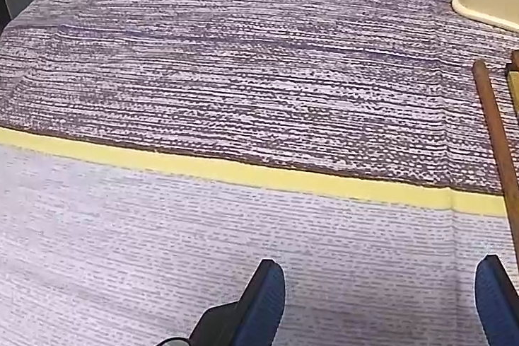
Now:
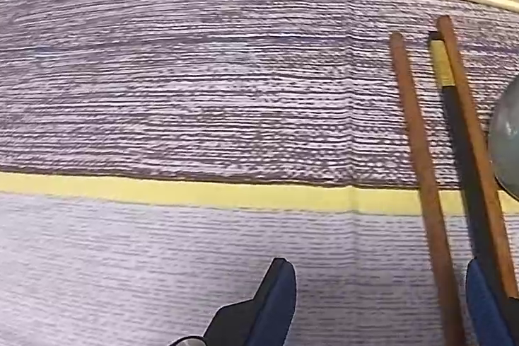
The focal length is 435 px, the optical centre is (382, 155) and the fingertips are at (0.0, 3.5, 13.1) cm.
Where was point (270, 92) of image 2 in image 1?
[371, 101]
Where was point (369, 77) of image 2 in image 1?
[457, 97]
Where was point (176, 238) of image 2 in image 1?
[289, 220]
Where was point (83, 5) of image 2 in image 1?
out of view
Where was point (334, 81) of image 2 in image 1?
[428, 97]
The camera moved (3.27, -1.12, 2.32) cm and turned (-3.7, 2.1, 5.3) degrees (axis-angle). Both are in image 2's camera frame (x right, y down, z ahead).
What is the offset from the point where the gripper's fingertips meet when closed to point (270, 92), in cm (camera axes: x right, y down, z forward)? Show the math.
Same point in image 1: (371, 101)
Lens distortion: small
Corrected for the turn = (371, 101) rotated by (3.7, -2.1, -5.3) degrees = (349, 74)
Shift in x = 349 − 270 = 79 px
Pixels from centre = 349 − 382 = -33 px
Depth = (focal length × move right − pixels from centre × move ahead) / shift = (435 × 3.27 − (-33) × 2.32) / 79 = (1422.45 − (-76.56)) / 79 = 1499.01 / 79 = 19.0 cm
Right of the camera = (x − centre x) × depth / focal length = (270 − 382) × 19.0 / 435 = -4.9 cm
Down from the camera = (y − centre y) × depth / focal length = (92 − 155) × 19.0 / 435 = -2.8 cm
From the fingertips = (right, down, depth) − fingertips = (-4.9, -2.8, 19.0) − (0.0, 3.5, 13.1) = (-4.9, -6.3, 5.9) cm
Between the fingers? no
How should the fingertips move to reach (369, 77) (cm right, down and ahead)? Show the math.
Same point in image 1: (457, 97)
Lens distortion: small
Corrected for the turn = (457, 97) rotated by (3.7, -2.1, -5.3) degrees = (434, 63)
Shift in x = 434 − 369 = 65 px
Pixels from centre = 434 − 382 = 52 px
Depth = (focal length × move right − pixels from centre × move ahead) / shift = (435 × 3.27 − 52 × 2.32) / 65 = (1422.45 − 120.64) / 65 = 1301.81 / 65 = 20.0 cm
Right of the camera = (x − centre x) × depth / focal length = (369 − 382) × 20.0 / 435 = -0.6 cm
Down from the camera = (y − centre y) × depth / focal length = (77 − 155) × 20.0 / 435 = -3.6 cm
From the fingertips = (right, down, depth) − fingertips = (-0.6, -3.6, 20.0) − (0.0, 3.5, 13.1) = (-0.6, -7.1, 6.9) cm
Between the fingers? no
